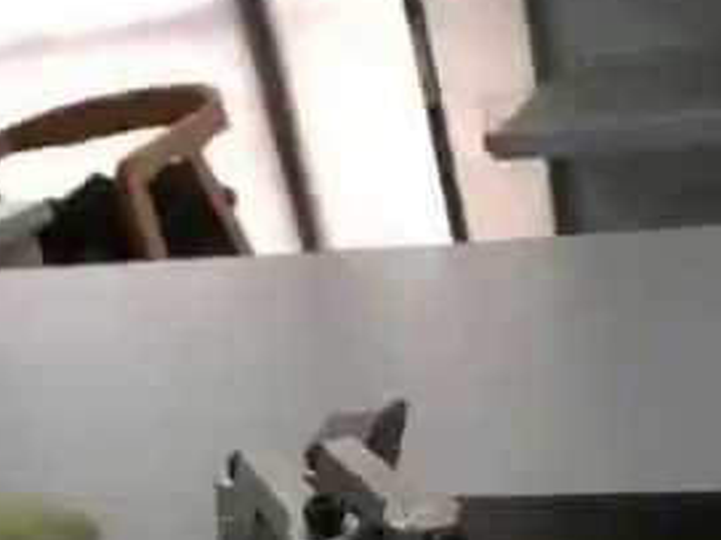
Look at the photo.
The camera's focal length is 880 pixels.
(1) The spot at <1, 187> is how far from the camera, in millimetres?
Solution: 2275
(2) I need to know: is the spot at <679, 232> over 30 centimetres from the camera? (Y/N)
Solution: Y
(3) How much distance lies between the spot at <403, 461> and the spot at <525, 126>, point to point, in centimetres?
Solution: 82.7
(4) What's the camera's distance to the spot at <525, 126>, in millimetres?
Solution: 1129
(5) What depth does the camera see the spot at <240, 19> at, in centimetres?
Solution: 193.0
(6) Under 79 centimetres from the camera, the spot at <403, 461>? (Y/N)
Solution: Y
